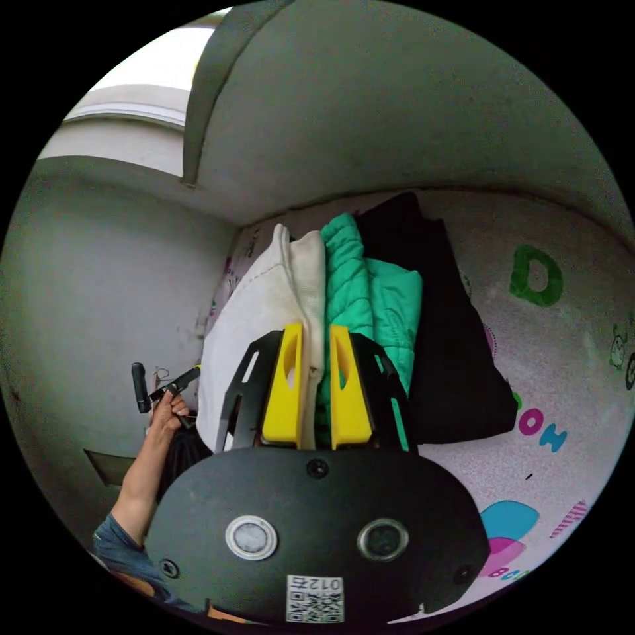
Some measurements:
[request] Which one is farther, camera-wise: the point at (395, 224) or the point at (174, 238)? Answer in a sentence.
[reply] The point at (174, 238) is further away.
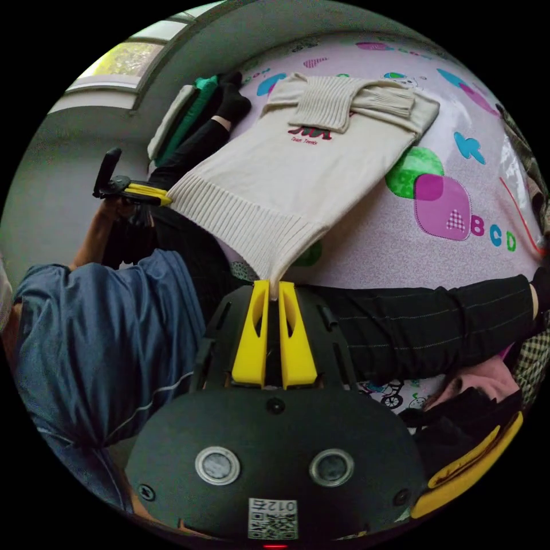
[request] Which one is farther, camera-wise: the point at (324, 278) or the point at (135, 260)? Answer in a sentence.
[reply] The point at (135, 260) is further away.
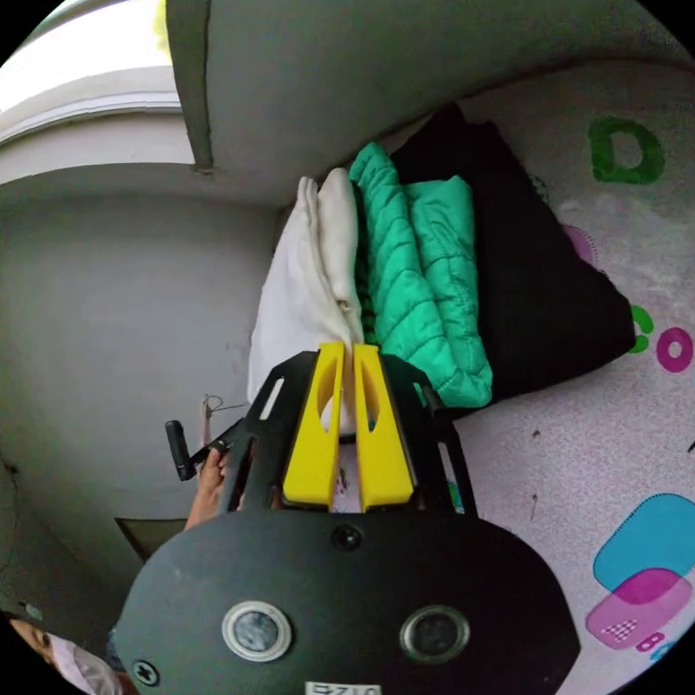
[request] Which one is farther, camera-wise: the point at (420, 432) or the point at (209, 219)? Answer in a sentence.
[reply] The point at (209, 219) is further away.
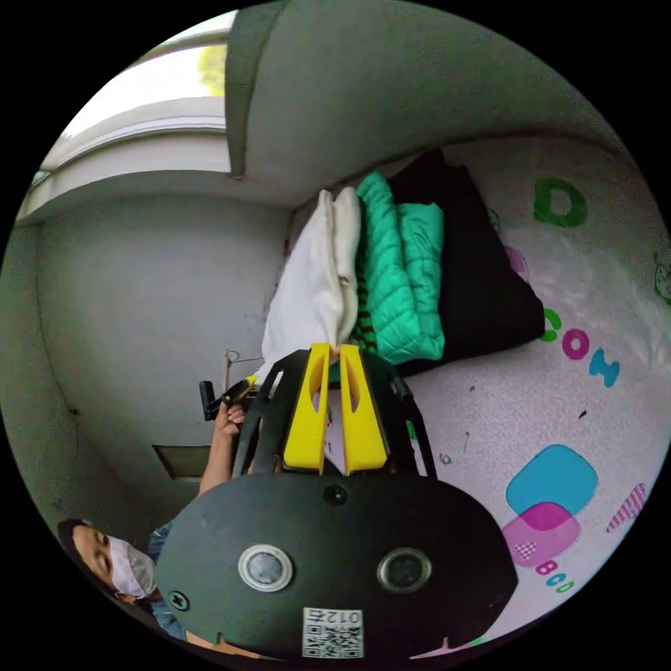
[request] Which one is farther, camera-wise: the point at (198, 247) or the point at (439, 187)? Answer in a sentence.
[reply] The point at (198, 247) is further away.
